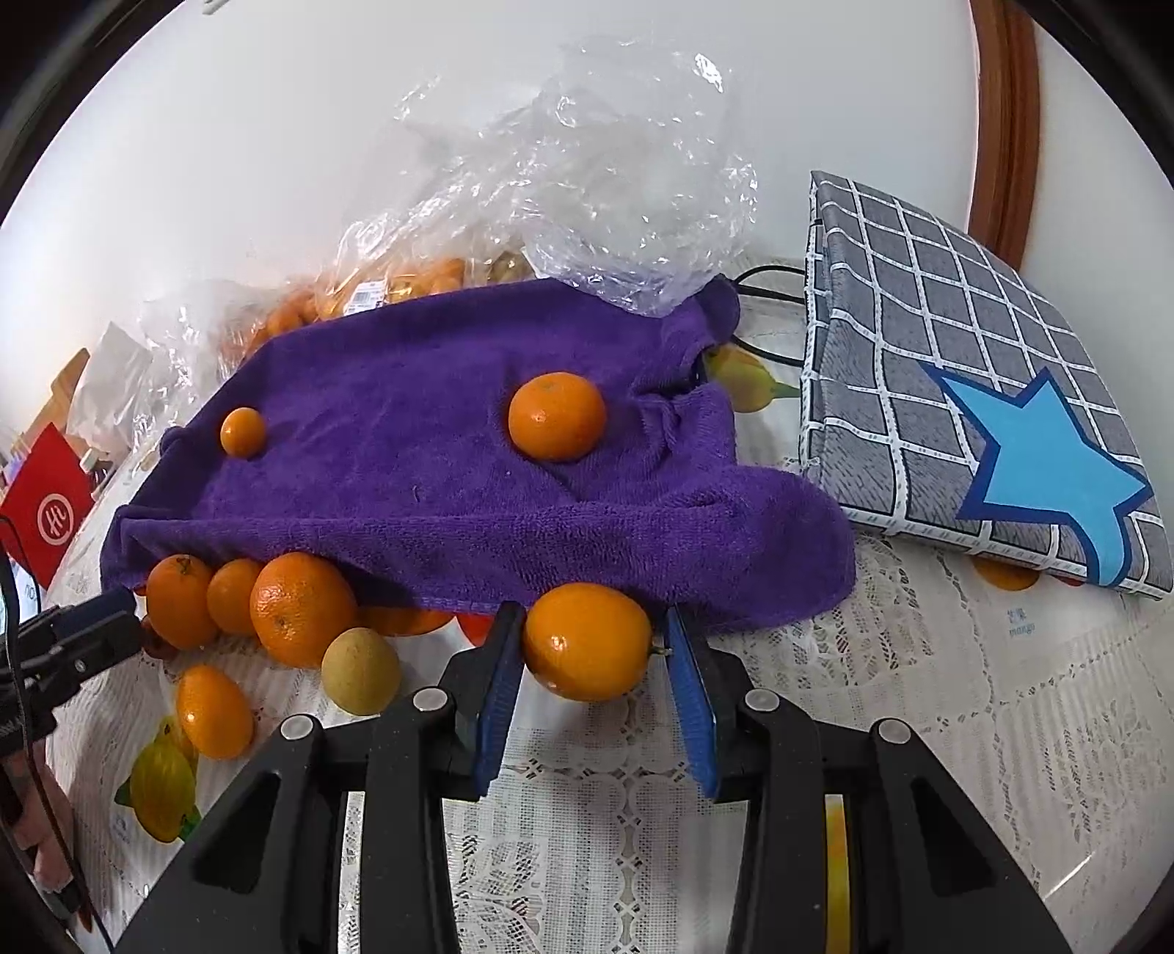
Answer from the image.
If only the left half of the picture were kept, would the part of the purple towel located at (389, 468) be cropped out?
no
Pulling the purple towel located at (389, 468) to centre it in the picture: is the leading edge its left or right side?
right
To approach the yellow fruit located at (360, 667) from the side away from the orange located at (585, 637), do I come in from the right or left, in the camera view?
left
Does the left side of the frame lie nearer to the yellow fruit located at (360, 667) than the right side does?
yes
